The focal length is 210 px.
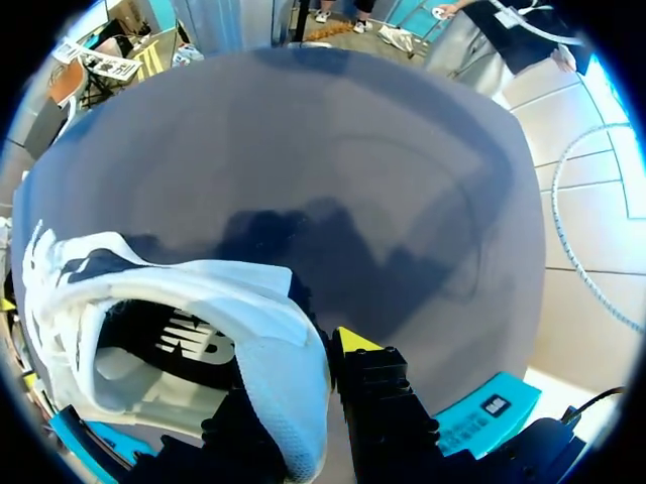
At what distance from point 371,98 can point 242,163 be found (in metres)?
0.19

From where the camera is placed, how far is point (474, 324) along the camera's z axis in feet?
0.88

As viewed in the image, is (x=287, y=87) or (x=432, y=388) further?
(x=432, y=388)

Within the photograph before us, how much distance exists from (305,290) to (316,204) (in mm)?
91

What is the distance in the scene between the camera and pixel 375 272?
23.3cm

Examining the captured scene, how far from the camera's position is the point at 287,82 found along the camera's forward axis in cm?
21.5

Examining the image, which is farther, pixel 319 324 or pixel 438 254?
pixel 438 254

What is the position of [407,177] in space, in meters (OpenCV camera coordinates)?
(0.107, -0.087, 0.242)

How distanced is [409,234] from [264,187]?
17.4 cm

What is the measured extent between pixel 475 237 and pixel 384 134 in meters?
0.21

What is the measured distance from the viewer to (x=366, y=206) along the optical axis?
9.13 inches

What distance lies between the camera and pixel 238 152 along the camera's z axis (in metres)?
0.21

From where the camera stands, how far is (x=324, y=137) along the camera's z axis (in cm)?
22.4

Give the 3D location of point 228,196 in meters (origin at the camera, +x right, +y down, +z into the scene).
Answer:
(-0.097, -0.053, 0.205)

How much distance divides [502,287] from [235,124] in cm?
49.1

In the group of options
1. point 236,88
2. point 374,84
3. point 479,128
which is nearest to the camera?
point 236,88

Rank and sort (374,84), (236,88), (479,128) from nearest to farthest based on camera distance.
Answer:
(236,88) → (374,84) → (479,128)

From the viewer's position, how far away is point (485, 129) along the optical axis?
283 millimetres

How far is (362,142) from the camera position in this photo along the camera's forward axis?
23.2 cm

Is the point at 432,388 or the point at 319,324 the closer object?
the point at 319,324

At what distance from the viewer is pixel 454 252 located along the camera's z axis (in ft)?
0.84

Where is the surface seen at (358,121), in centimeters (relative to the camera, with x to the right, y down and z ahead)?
(4.7, -15.7, 23.1)

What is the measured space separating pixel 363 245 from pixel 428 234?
0.09m
